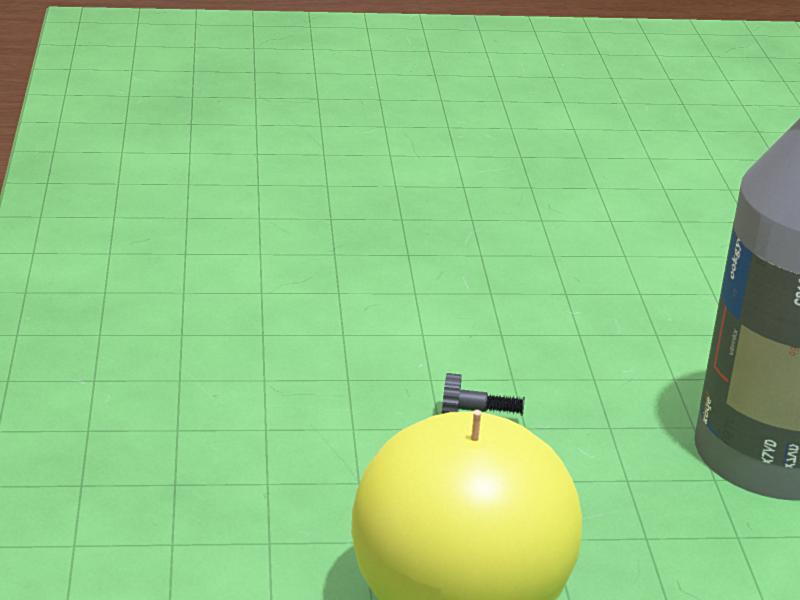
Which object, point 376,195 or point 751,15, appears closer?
point 376,195

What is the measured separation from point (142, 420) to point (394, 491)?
0.155 metres

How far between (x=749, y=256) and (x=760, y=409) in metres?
0.058

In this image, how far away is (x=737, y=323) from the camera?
0.592 metres

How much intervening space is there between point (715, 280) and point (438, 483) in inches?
11.07

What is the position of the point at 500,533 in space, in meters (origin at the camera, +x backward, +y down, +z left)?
(-0.499, 0.070, -0.030)

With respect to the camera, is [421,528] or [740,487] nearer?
[421,528]

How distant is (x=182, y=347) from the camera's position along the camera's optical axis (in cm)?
67.5

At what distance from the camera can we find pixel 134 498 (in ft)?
1.938

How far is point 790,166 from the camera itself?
0.563 meters

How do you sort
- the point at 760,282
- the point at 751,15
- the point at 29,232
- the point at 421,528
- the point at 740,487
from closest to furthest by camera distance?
the point at 421,528
the point at 760,282
the point at 740,487
the point at 29,232
the point at 751,15

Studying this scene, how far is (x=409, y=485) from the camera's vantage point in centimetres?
50.8

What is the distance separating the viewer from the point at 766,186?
0.569m

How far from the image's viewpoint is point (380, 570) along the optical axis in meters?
0.513

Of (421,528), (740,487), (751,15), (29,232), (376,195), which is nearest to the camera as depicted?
(421,528)

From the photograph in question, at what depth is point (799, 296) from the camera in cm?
56.9

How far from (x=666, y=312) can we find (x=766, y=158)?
0.153 m

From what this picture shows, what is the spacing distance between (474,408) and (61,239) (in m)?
0.221

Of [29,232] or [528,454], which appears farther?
[29,232]

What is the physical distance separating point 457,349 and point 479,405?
0.056 meters

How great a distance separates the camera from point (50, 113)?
0.853m

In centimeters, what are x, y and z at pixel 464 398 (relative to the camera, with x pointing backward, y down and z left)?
(-63.4, 3.8, -2.5)

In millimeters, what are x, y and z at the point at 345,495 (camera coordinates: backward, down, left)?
(-599, 70, 20)
